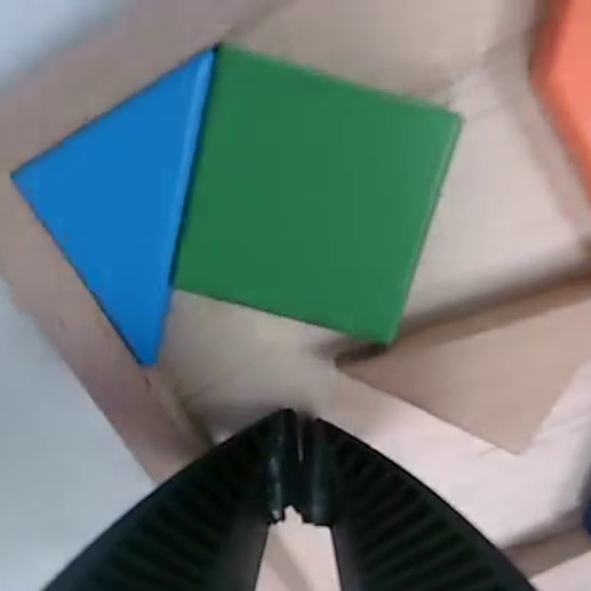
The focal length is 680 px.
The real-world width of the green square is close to 0.039 m.
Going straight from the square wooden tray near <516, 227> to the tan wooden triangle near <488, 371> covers 0.027 m.
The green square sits 0.111 m from the camera.
